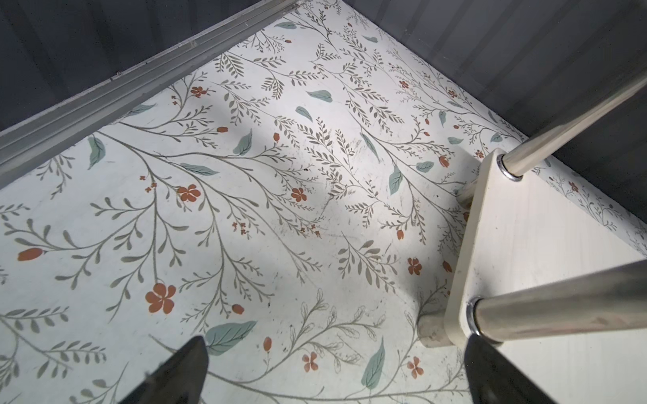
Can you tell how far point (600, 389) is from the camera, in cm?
About 18.0 centimetres.
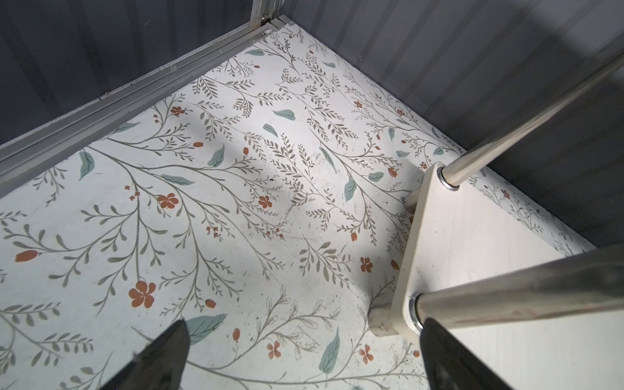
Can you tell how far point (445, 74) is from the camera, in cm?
About 44.3 centimetres.
